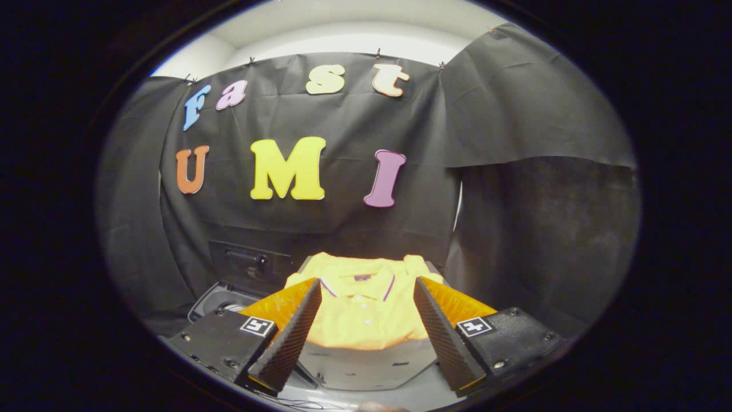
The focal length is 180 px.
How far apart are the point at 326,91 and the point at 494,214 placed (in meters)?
0.936

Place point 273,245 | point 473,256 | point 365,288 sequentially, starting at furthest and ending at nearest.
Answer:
point 273,245
point 473,256
point 365,288

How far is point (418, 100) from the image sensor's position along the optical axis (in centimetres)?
72.9

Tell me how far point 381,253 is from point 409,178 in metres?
0.419

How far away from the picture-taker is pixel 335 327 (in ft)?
0.704

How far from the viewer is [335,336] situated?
7.81 inches

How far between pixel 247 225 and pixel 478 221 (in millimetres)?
1043

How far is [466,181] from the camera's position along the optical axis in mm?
724

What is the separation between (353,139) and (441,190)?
0.477m

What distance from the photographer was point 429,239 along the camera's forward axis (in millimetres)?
850

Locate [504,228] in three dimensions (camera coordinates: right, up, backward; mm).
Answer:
(452, -79, -503)

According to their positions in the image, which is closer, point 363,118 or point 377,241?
point 363,118

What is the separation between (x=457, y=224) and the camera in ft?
2.649

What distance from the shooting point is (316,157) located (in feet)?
2.419

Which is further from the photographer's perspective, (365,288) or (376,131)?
(376,131)

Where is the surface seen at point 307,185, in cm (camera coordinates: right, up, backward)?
(-27.2, 11.1, -75.4)

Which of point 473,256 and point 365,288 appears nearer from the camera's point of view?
point 365,288

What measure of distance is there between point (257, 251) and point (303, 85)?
2.841ft

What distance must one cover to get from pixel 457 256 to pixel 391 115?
821 mm

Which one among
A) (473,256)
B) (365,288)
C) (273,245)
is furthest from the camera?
(273,245)

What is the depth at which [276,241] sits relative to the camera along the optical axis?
2.582 ft

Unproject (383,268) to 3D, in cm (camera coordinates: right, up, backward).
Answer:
(2.7, -15.5, -39.4)

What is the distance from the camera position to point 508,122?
0.367 metres
